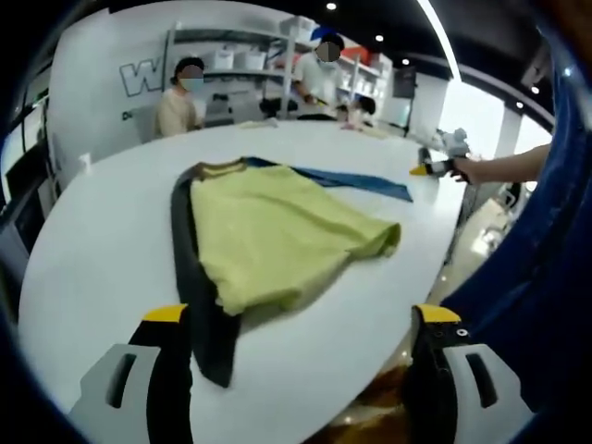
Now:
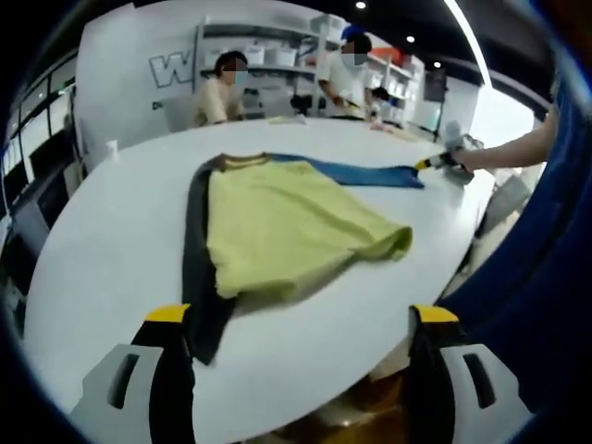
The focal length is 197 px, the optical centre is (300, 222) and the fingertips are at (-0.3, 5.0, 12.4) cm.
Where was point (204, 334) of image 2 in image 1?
[217, 358]
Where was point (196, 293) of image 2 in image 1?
[198, 311]
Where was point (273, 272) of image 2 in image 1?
[274, 281]
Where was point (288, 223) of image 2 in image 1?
[278, 229]
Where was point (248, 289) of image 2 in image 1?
[253, 303]
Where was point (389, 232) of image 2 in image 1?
[380, 230]
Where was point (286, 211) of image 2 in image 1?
[274, 217]
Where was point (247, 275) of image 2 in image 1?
[249, 288]
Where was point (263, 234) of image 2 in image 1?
[256, 243]
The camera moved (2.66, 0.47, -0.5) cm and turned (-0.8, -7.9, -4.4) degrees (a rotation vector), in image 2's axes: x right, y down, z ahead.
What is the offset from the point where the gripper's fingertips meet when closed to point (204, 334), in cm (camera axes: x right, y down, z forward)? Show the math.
Same point in image 1: (217, 358)
Lens distortion: large, but it mostly cancels out here
Corrected for the turn = (217, 358) rotated by (0.8, 7.9, 4.4) degrees = (239, 342)
Parallax in x = 239 - 204 = 35 px
Pixels from centre = 239 - 300 = -61 px
Depth = (focal length * move right - pixels from centre * move ahead) / parallax = (197 * 2.66 - (-61) * (-0.5)) / 35 = (524.02 - 30.5) / 35 = 493.52 / 35 = 14.1 cm
Right of the camera: about -8.6 cm
Down from the camera: about 10.1 cm
Offset = (right, down, depth) - fingertips = (-8.6, 10.1, 14.1) - (-0.3, 5.0, 12.4) = (-8.3, 5.1, 1.7) cm
Would the fingertips close on that exact spot? no
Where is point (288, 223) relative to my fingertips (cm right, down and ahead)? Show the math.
Same point in image 1: (278, 229)
Lens distortion: small
Corrected for the turn = (278, 229) rotated by (0.8, 7.9, 4.4) degrees = (305, 226)
Parallax in x = 305 - 288 = 17 px
Pixels from centre = 305 - 300 = 5 px
Depth = (focal length * move right - pixels from centre * move ahead) / parallax = (197 * 2.66 - 5 * (-0.5)) / 17 = (524.02 - (-2.5)) / 17 = 526.52 / 17 = 31.0 cm
Right of the camera = (x - centre x) * depth / focal length = (288 - 300) * 31.0 / 197 = -1.9 cm
Down from the camera = (y - centre y) * depth / focal length = (223 - 222) * 31.0 / 197 = 0.2 cm
Offset = (right, down, depth) - fingertips = (-1.9, 0.2, 31.0) - (-0.3, 5.0, 12.4) = (-1.6, -4.8, 18.6) cm
Would the fingertips close on that exact spot? no
